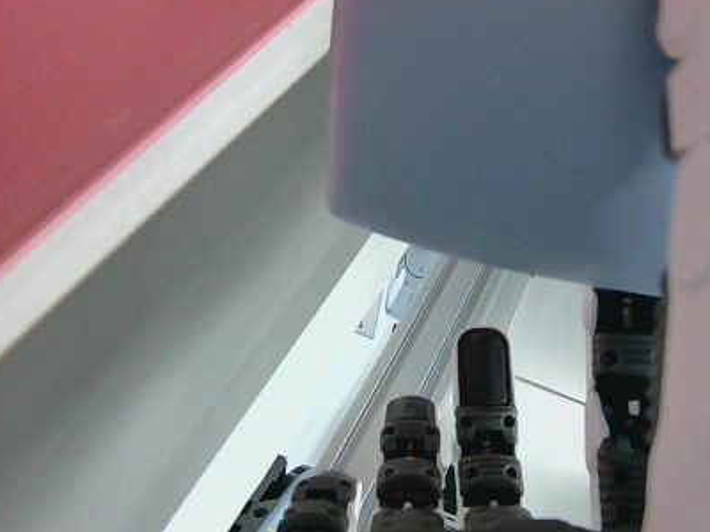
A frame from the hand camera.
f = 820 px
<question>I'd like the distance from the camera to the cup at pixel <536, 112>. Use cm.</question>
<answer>It's about 12.9 cm away.</answer>
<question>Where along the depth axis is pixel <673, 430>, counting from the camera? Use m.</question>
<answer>Approximately 0.081 m.</answer>
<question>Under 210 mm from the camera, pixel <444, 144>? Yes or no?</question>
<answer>yes</answer>
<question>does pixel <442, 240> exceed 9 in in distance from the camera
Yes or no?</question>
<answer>no</answer>
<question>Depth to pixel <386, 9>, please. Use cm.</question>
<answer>About 13.7 cm.</answer>
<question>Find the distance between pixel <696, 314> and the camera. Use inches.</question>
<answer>It's about 3.2 in away.</answer>
